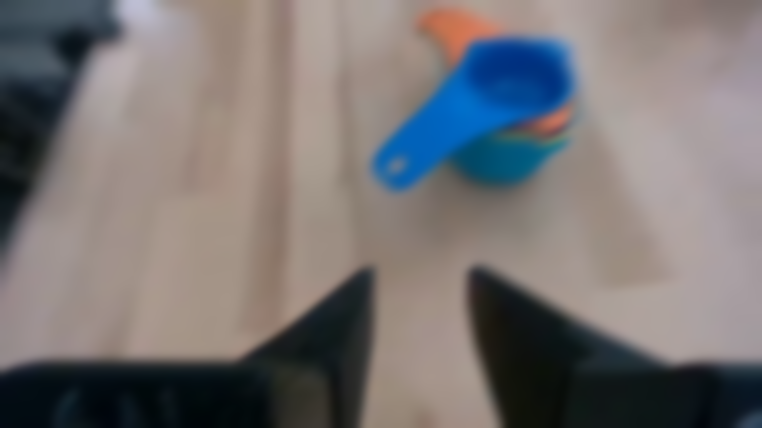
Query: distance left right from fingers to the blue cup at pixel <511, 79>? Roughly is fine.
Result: Right: 3 inches.
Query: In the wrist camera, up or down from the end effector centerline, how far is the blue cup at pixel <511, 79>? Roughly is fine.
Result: Up: 2 inches.
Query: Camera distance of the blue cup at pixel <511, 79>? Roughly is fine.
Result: 10 inches.
